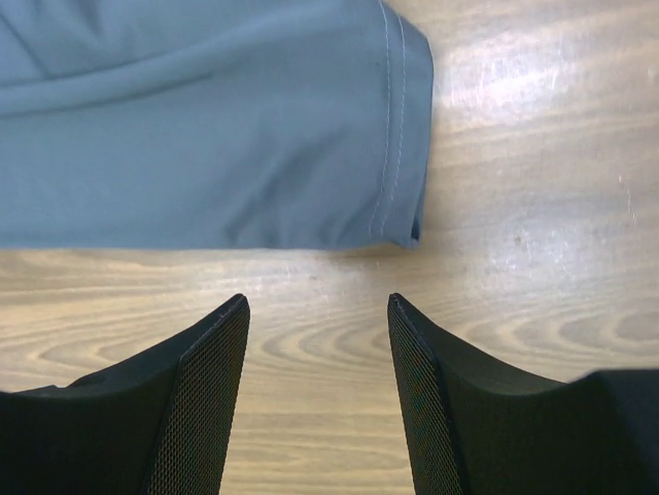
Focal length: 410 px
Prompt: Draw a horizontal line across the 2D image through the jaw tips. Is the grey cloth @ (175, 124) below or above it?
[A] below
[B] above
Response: [B]

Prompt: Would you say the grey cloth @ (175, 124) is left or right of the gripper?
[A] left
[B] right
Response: [A]

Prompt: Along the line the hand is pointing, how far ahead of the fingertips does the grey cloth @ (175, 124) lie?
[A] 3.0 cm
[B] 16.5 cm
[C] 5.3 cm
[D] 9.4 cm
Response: [D]

